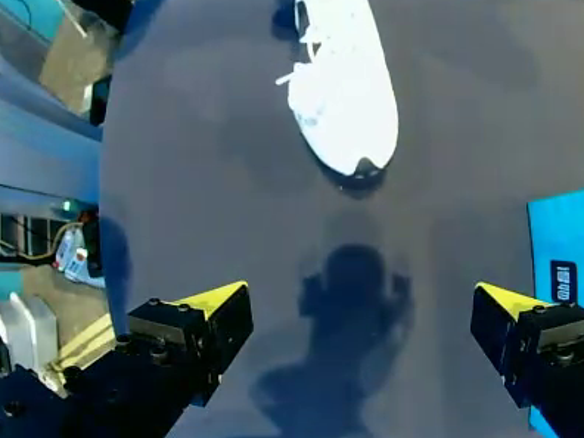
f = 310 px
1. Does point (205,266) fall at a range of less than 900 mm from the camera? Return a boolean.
true
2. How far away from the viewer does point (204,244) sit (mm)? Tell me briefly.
Somewhere near 409 mm.
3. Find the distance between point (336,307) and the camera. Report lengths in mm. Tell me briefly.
373 mm, roughly.
